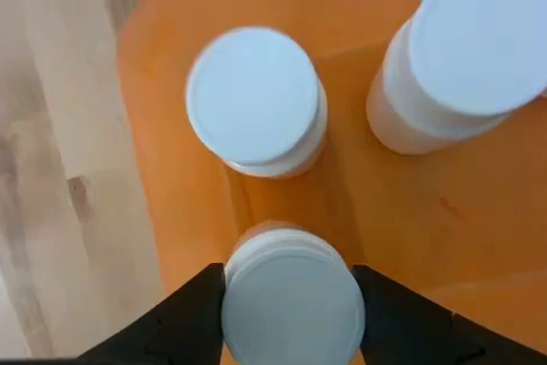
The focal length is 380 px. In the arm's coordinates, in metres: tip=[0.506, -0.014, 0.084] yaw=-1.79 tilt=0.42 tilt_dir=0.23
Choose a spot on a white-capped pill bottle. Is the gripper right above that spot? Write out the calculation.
White-capped pill bottle: pixel (292, 319)
Where the gripper would land: (289, 281)
Gap right in the image ~ 0.002 m
Gap up in the image ~ -0.009 m
Image right, in the arm's axes = (cos(yaw), sin(yaw)) = (cos(-1.79), sin(-1.79)) = (-0.217, -0.976)
Image up, in the arm's axes = (-sin(yaw), cos(yaw)) = (0.976, -0.217)
Move = gap right * image right + gap up * image up = 0.002 * (-0.217, -0.976) + (-0.009) * (0.976, -0.217) = (-0.009, 0.000) m
New position = tip + move = (0.506, -0.014) + (-0.009, 0.000) = (0.497, -0.014) m
Length of the move = sqrt((-0.009)**2 + 0.000**2) = 0.009 m
Lined up (within 0.02 m)? 0.009 < 0.02, so yes
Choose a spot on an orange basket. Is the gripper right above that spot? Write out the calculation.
Orange basket: pixel (486, 247)
Where the gripper would land: (289, 281)
Gap right in the image ~ 0.080 m
Gap up in the image ~ 0.006 m
Image right, in the arm's axes = (cos(yaw), sin(yaw)) = (cos(-1.79), sin(-1.79)) = (-0.217, -0.976)
Image up, in the arm's axes = (-sin(yaw), cos(yaw)) = (0.976, -0.217)
Move = gap right * image right + gap up * image up = 0.080 * (-0.217, -0.976) + 0.006 * (0.976, -0.217) = (-0.012, -0.079) m
New position = tip + move = (0.506, -0.014) + (-0.012, -0.079) = (0.494, -0.093) m
Length of the move = sqrt((-0.012)**2 + (-0.079)**2) = 0.080 m
Lined up (within 0.02 m)? 0.080 >= 0.02, so no
